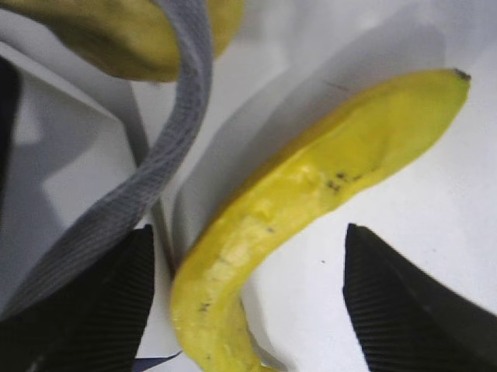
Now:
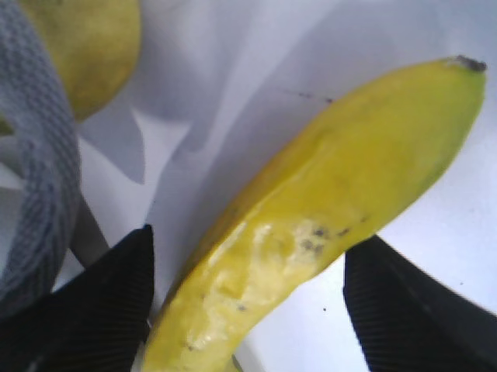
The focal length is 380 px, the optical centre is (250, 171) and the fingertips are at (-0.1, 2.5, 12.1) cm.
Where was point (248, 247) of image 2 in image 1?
[285, 183]
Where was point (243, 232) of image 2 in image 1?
[285, 170]
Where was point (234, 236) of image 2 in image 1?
[278, 173]
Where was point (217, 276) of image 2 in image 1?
[257, 203]
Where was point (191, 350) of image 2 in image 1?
[222, 262]
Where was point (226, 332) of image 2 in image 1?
[253, 250]
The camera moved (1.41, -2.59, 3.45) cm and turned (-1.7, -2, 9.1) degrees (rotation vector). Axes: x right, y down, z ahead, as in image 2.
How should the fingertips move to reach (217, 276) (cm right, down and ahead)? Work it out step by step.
Same point in image 1: (257, 203)
Lens distortion: small
Corrected for the turn = (257, 203) rotated by (1.7, 2, -9.1) degrees = (274, 189)
Disparity in y = 189 - 276 = -87 px
Pixels from centre = 189 - 171 = 18 px
Depth = (focal length * move down - pixels from centre * move ahead) / disparity = (380 * (-2.59) - 18 * 3.45) / (-87) = (-984.2 - 62.1) / (-87) = -1046.3 / (-87) = 12.0 cm
Right of the camera = (x - centre x) * depth / focal length = (217 - 250) * 12.0 / 380 = -1.0 cm
Down from the camera = (y - centre y) * depth / focal length = (276 - 171) * 12.0 / 380 = 3.3 cm
Offset = (right, down, depth) - fingertips = (-1.0, 3.3, 12.0) - (-0.1, 2.5, 12.1) = (-0.9, 0.8, -0.1) cm
Between the fingers? yes
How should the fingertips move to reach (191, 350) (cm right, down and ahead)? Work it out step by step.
Same point in image 1: (222, 262)
Lens distortion: small
Corrected for the turn = (222, 262) rotated by (1.7, 2, -9.1) degrees = (249, 252)
Disparity in y = 252 - 350 = -98 px
Pixels from centre = 252 - 171 = 81 px
Depth = (focal length * move down - pixels from centre * move ahead) / disparity = (380 * (-2.59) - 81 * 3.45) / (-98) = (-984.2 - 279.45) / (-98) = -1263.65 / (-98) = 12.9 cm
Right of the camera = (x - centre x) * depth / focal length = (191 - 250) * 12.9 / 380 = -2.0 cm
Down from the camera = (y - centre y) * depth / focal length = (350 - 171) * 12.9 / 380 = 6.1 cm
Offset = (right, down, depth) - fingertips = (-2.0, 6.1, 12.9) - (-0.1, 2.5, 12.1) = (-1.9, 3.6, 0.8) cm
Between the fingers? no
